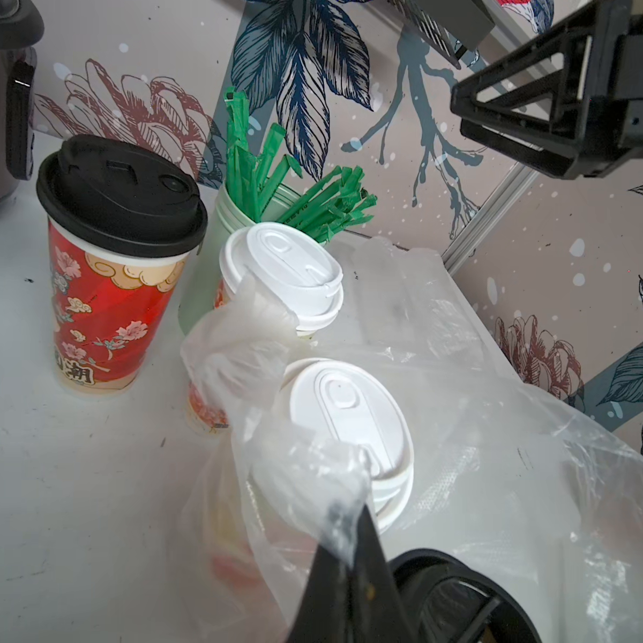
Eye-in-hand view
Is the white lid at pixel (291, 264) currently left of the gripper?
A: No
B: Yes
B
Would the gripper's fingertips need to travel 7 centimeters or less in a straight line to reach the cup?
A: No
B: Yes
A
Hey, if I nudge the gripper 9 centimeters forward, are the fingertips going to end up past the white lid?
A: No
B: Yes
A
